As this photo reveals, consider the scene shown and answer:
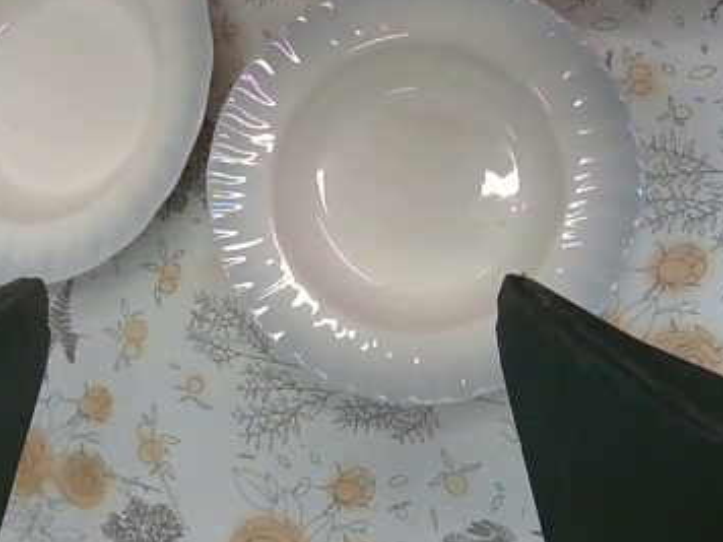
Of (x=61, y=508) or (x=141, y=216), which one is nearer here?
(x=141, y=216)

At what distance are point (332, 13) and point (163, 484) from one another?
0.24 metres

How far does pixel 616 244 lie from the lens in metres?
0.32

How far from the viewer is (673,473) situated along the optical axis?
0.09m

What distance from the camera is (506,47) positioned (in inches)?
13.07

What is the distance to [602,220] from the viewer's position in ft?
1.06

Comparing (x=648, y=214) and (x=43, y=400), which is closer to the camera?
(x=648, y=214)

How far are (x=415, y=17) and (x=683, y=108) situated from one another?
0.392 ft

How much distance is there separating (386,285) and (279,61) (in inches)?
4.39

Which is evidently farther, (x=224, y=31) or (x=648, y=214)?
(x=224, y=31)

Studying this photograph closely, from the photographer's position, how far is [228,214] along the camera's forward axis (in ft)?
1.17

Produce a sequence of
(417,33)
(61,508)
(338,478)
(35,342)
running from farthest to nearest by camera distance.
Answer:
1. (61,508)
2. (338,478)
3. (417,33)
4. (35,342)

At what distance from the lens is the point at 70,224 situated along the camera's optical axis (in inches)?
14.78

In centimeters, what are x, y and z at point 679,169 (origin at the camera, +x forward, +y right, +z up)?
(34.6, 13.3, 4.3)

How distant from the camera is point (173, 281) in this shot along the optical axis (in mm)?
400

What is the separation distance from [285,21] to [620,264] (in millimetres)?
196

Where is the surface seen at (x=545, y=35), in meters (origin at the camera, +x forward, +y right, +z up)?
(0.325, 0.074, 0.096)

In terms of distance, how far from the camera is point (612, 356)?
0.11m

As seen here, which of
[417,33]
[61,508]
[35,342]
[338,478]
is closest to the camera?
[35,342]

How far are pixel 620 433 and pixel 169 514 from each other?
338 mm

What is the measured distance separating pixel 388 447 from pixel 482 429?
0.04m

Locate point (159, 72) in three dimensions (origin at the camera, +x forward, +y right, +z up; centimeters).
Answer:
(38.5, -10.1, 9.9)

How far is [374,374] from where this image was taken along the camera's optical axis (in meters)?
0.34
